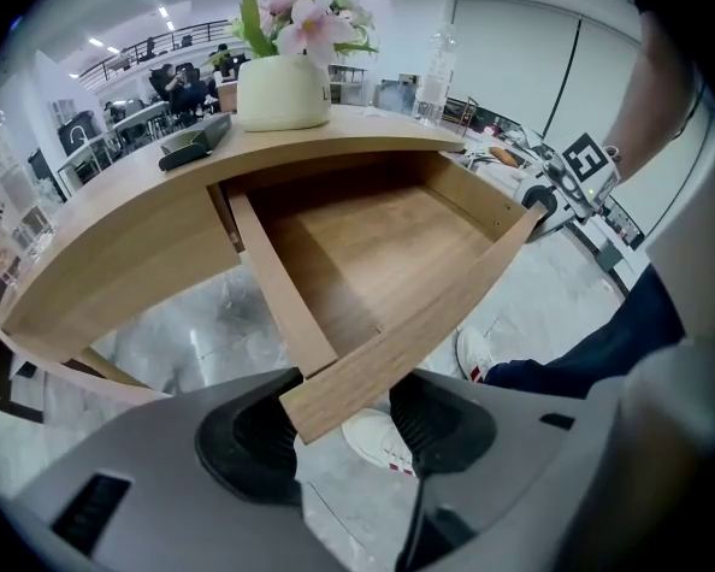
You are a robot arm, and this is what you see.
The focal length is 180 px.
Operator: Give the depth of pixel 214,165 relative to the camera.
Robot: 9.7 cm
Operator: Give the depth of pixel 319,121 relative to the camera.
Robot: 16.3 cm
Operator: Give the depth of the white shoe located at 377,444 relative to the camera.
Robot: 32.6 cm
Operator: Give the depth of pixel 207,134 relative to the camera.
Robot: 9.9 cm
Operator: Give the depth of pixel 426,125 relative to the camera.
Robot: 29.3 cm
Operator: Give the depth of pixel 482,346 relative to the camera.
Robot: 49.4 cm
Operator: I'd like the distance from the camera to pixel 243,287.
Robot: 57.2 cm
Operator: Can you estimate how far pixel 214,165 is from the white shoe located at 377,444?
Robot: 51.9 cm
